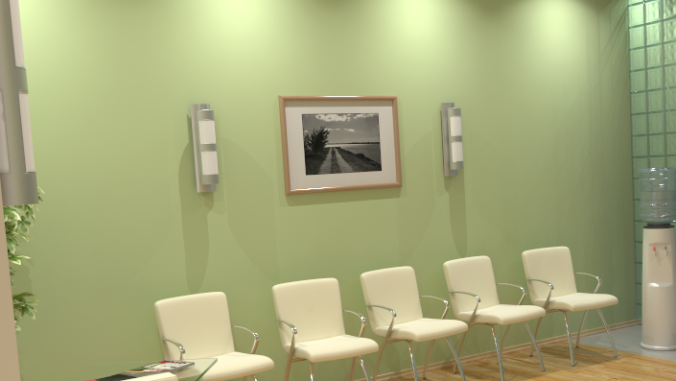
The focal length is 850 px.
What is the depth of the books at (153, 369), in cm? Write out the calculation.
Edge pixels: (121, 372), (194, 366)
Real size: about 39.5 cm
Apparent size = sqrt((194 - 121)^2 + (372 - 366)^2) = 73 px
Distance = focal length * real size / apparent size = 850 * 39.5 / 73 = 459.9 cm
